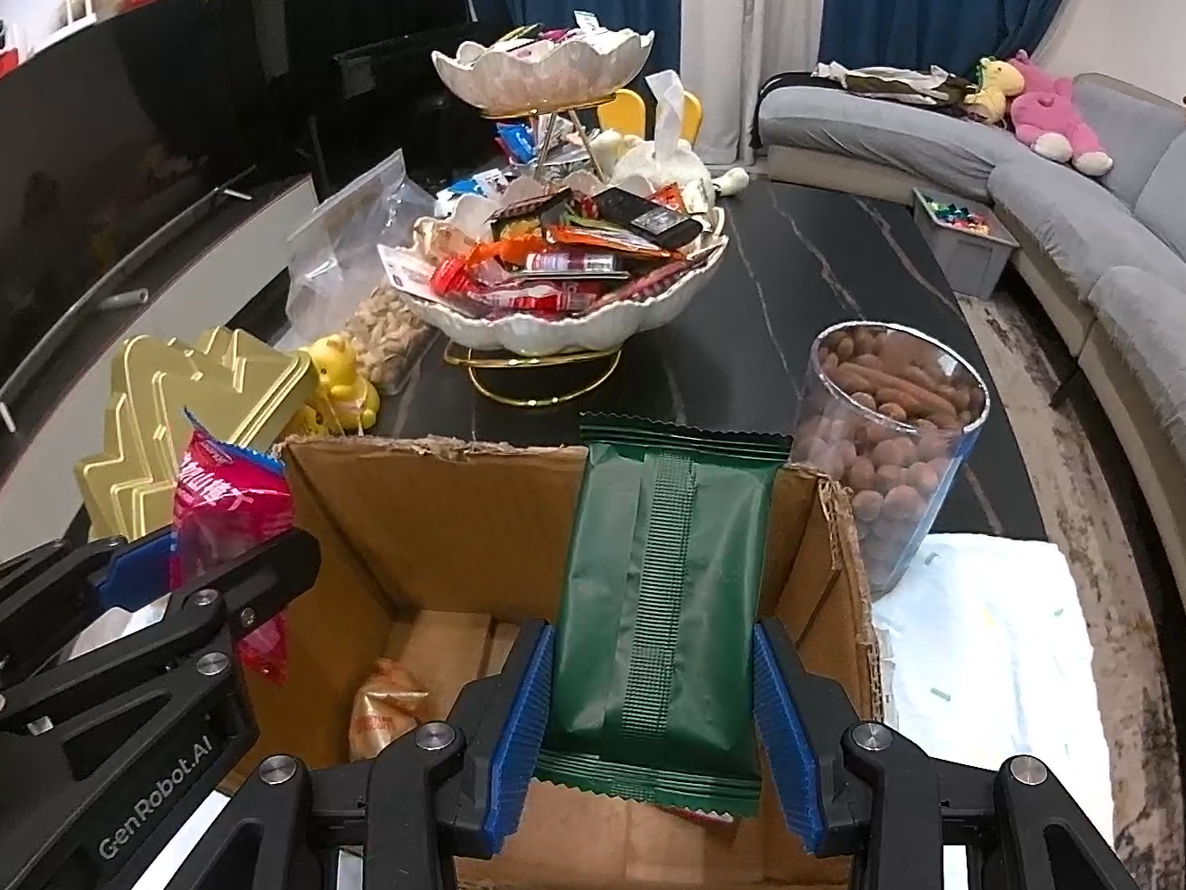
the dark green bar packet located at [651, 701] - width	4.2 centimetres.
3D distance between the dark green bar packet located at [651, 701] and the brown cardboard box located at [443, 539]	16.7 centimetres.
